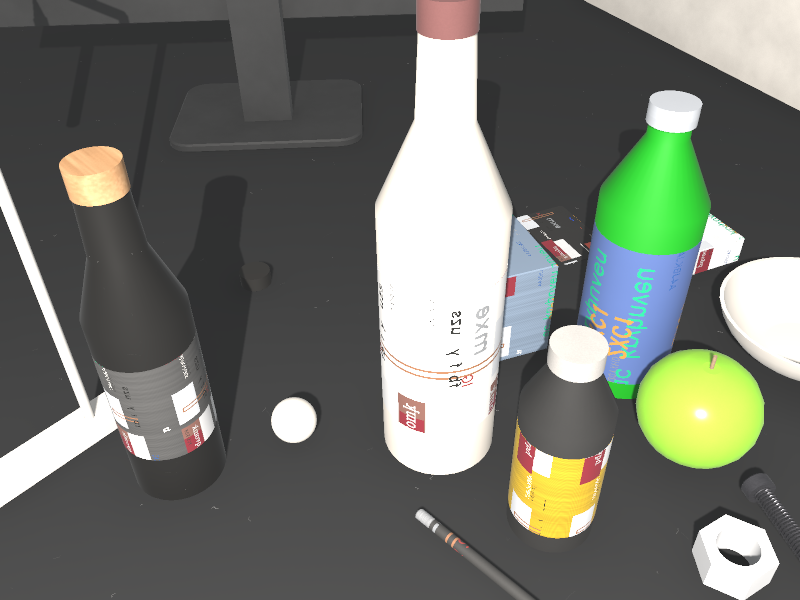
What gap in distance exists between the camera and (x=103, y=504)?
50.1 centimetres

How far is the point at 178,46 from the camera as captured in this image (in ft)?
3.691

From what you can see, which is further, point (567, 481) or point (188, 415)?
point (188, 415)

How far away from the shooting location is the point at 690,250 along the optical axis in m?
0.490

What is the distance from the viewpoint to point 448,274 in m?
0.410

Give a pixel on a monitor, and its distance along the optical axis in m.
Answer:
[257,66], 0.868 m

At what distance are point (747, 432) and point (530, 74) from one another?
0.671m

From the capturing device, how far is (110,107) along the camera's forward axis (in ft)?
3.174

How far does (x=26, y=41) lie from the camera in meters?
1.150

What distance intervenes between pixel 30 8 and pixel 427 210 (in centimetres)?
66.8

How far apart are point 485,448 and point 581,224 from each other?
1.000 ft

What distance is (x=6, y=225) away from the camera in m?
0.760

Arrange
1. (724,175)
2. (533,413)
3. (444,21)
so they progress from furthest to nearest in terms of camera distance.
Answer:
(724,175)
(533,413)
(444,21)

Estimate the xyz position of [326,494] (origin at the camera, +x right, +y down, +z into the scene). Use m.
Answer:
(-0.048, 0.127, 0.504)

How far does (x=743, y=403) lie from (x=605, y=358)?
13.9 centimetres

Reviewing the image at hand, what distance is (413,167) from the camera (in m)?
0.394

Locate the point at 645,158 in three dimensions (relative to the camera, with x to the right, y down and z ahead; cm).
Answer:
(14.9, -8.6, 47.0)

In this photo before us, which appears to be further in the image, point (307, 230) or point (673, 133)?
point (307, 230)
